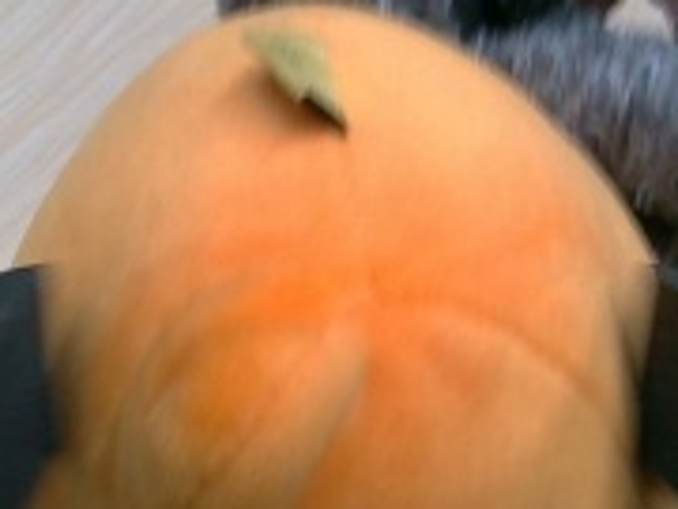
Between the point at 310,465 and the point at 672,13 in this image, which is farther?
the point at 672,13

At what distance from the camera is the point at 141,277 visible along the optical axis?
0.281 feet

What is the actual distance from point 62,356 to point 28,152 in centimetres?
19.6

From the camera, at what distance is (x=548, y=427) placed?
0.083 meters

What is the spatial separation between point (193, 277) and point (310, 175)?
0.054 feet

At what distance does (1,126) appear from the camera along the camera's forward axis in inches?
10.79

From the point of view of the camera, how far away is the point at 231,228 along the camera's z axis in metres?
0.085

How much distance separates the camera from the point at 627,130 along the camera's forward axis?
15.9 centimetres

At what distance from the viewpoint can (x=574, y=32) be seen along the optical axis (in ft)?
0.561

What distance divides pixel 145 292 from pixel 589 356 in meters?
0.047

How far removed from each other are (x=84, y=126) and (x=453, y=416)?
22.8 cm

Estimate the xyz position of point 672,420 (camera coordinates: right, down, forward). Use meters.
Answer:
(0.035, 0.017, 0.089)

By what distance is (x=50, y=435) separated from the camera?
86 mm

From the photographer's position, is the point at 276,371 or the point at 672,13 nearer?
the point at 276,371

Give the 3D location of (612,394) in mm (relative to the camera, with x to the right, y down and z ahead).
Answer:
(29, 15, 89)

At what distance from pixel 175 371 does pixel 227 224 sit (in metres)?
0.016

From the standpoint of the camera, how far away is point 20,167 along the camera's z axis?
259mm

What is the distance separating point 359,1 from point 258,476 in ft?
0.336

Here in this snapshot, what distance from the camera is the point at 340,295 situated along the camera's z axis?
0.082 metres

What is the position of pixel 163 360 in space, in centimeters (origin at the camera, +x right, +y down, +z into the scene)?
(-1.8, 1.1, 8.2)

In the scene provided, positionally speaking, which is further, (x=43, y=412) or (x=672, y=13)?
(x=672, y=13)
